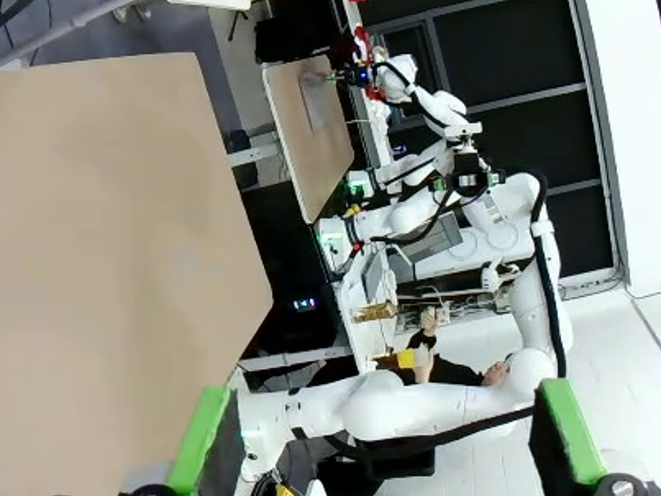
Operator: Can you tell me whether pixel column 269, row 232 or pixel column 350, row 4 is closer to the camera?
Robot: Pixel column 269, row 232
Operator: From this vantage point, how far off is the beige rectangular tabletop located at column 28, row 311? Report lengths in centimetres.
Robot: 63 centimeters
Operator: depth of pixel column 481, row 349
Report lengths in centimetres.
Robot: 460 centimeters
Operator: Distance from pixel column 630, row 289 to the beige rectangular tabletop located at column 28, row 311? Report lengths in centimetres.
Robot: 518 centimeters
